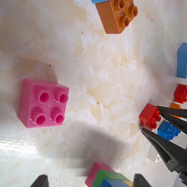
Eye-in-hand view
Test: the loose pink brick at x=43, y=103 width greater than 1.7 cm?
yes
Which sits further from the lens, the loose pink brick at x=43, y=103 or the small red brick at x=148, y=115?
small red brick
